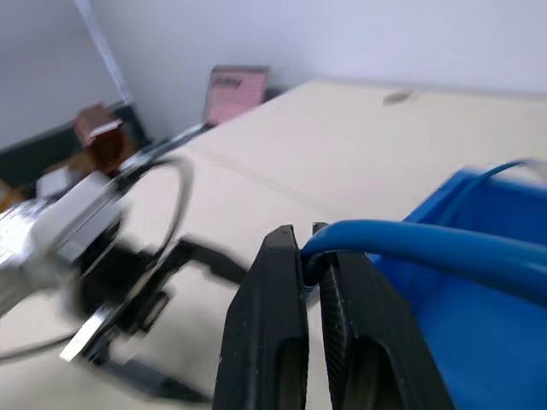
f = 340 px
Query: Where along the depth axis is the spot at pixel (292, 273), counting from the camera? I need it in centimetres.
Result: 7.1 cm
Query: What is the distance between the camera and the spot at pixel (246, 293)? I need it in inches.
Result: 2.7 in
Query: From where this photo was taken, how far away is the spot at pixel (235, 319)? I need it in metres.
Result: 0.066 m
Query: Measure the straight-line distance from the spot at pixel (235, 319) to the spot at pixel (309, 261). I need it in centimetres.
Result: 2.2 cm
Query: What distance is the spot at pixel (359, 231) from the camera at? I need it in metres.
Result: 0.067 m
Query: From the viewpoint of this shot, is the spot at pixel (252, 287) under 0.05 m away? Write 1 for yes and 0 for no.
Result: 0
